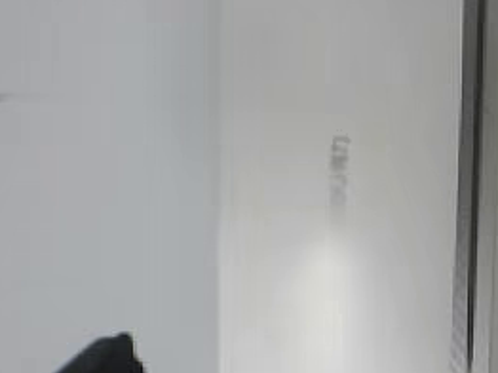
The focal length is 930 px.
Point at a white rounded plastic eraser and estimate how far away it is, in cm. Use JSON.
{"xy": [341, 16], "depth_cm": 24.1}
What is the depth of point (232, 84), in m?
0.242
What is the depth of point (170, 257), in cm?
27.0
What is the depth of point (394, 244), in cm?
24.6
